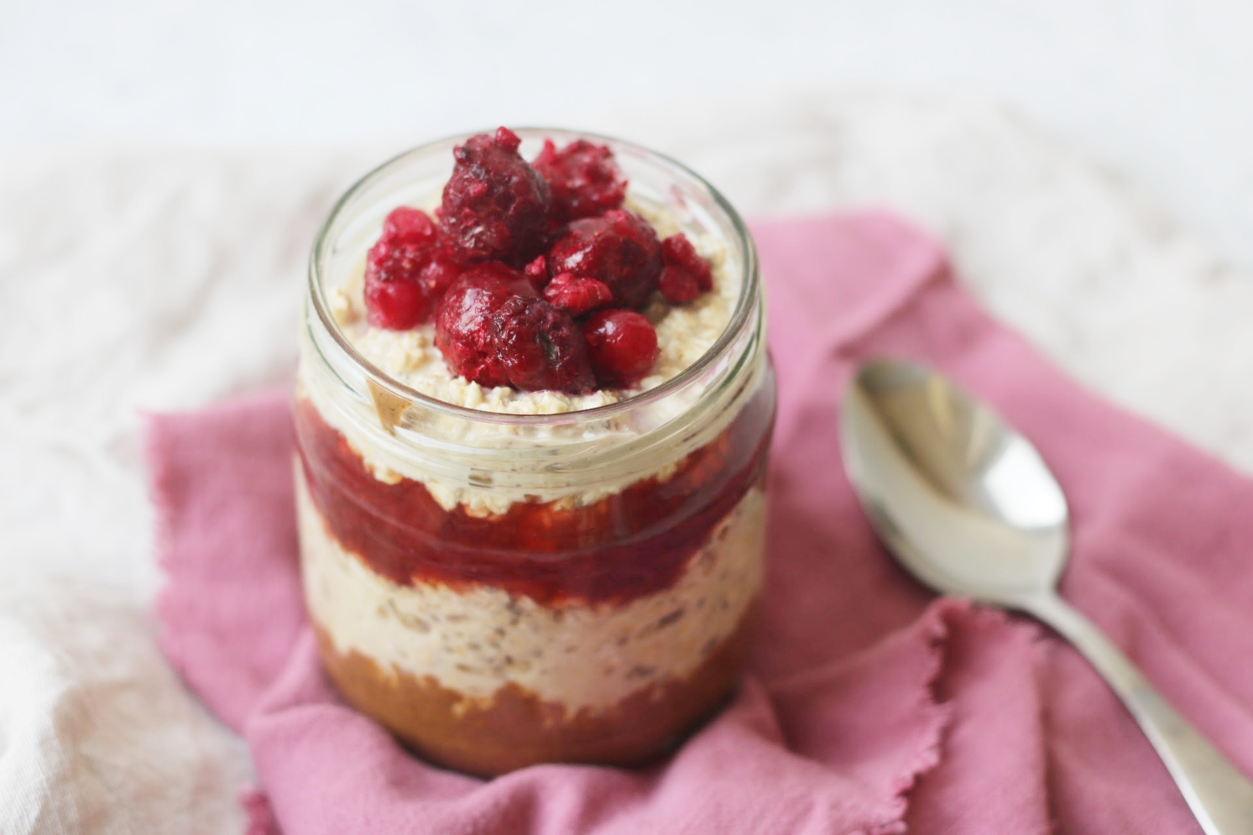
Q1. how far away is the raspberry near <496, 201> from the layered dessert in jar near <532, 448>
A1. 1.6 inches.

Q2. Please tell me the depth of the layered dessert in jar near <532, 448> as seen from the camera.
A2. 11.9 inches.

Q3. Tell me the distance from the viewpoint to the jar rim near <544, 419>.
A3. 11.8 inches.

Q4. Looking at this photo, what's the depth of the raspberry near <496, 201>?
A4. 12.4 inches.

